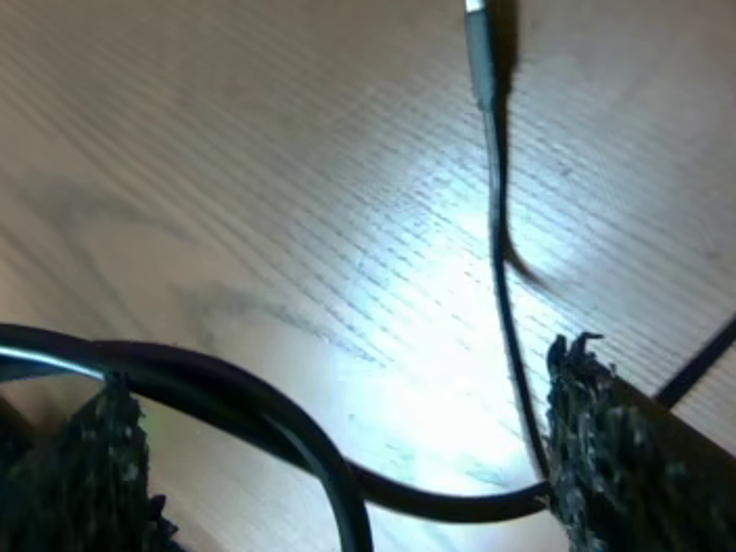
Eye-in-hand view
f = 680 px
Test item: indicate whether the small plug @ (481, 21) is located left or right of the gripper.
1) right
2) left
1
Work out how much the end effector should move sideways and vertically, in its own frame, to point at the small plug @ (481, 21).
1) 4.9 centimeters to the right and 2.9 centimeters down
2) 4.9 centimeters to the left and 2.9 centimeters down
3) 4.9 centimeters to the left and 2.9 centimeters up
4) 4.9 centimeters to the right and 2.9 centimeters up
4
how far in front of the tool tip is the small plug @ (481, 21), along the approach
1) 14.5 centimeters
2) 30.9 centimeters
1
